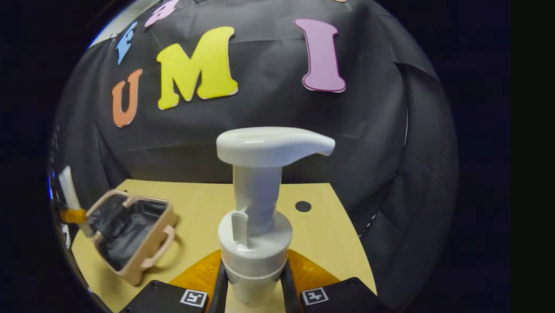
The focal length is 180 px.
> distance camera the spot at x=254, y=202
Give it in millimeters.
The camera is 77 mm from the spot at x=254, y=202.
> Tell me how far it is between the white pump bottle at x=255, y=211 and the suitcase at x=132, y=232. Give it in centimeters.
Looks like 58.1 cm.
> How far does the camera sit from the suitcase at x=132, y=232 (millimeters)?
345 mm or so.
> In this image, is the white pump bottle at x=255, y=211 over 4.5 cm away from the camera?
yes
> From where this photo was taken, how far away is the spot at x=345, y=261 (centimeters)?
I'd estimate 31.8 cm.
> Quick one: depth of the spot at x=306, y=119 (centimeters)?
56.0 cm or so.
